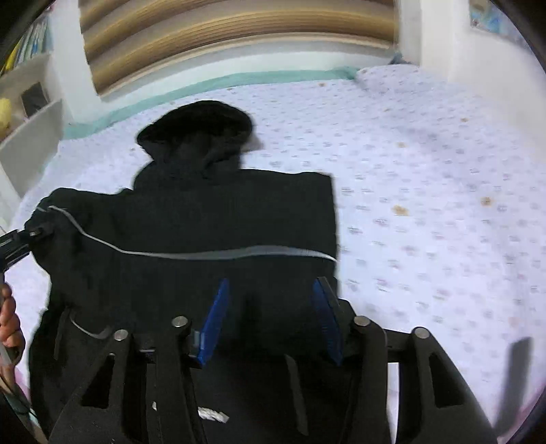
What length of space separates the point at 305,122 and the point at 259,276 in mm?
411

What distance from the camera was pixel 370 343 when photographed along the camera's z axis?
2.53 inches

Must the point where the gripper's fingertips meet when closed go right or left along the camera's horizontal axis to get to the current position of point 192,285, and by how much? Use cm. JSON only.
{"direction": "left", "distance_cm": 9.7}

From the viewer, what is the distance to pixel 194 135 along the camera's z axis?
1.341 ft

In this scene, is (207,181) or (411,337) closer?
(411,337)

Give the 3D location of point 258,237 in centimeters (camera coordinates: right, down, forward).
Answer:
(-1.9, 1.2, 26.1)

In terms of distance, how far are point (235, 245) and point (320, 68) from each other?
0.850 metres

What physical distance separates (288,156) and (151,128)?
317mm

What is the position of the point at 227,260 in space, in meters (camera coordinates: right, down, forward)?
(-0.055, 0.039, 0.245)

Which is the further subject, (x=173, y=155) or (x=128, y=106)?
(x=128, y=106)

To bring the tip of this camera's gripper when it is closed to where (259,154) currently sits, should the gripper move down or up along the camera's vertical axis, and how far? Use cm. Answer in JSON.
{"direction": "up", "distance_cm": 18.4}

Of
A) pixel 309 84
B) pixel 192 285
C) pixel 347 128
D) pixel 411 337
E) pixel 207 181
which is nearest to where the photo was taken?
pixel 411 337

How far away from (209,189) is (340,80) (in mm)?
702

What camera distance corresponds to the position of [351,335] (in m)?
0.073

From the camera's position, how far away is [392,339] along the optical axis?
7.0cm

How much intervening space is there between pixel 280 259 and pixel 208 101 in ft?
1.165

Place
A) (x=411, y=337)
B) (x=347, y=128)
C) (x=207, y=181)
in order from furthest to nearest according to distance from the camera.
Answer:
(x=347, y=128), (x=207, y=181), (x=411, y=337)

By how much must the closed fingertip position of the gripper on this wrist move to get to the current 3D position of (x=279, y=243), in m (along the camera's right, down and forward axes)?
(0.006, -0.017, 0.127)

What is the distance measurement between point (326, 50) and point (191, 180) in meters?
0.796

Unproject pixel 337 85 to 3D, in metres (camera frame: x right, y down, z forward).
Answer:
(0.227, -0.506, 0.602)

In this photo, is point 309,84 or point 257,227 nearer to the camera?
point 257,227

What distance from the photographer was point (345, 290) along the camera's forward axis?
24.6cm

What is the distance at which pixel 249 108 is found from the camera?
1.802 feet

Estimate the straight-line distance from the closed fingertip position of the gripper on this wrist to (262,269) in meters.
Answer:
0.111

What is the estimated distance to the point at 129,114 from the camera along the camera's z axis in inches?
28.91

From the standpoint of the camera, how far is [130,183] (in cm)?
39.4

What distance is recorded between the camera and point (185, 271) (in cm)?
23.8
